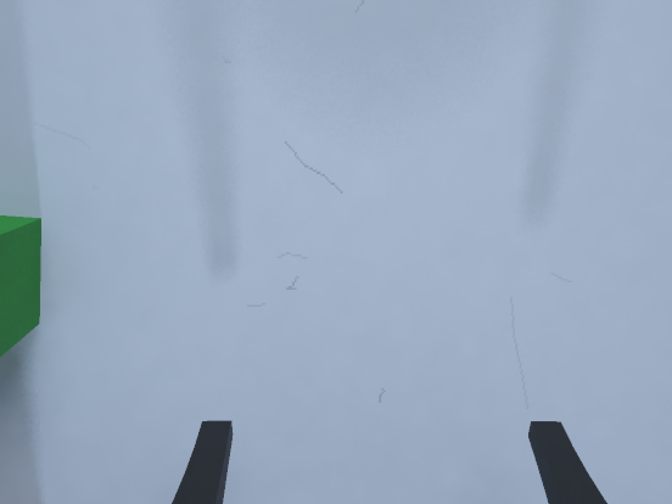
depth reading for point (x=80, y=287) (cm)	14.2
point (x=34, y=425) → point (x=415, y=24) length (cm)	11.6
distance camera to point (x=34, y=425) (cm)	14.6
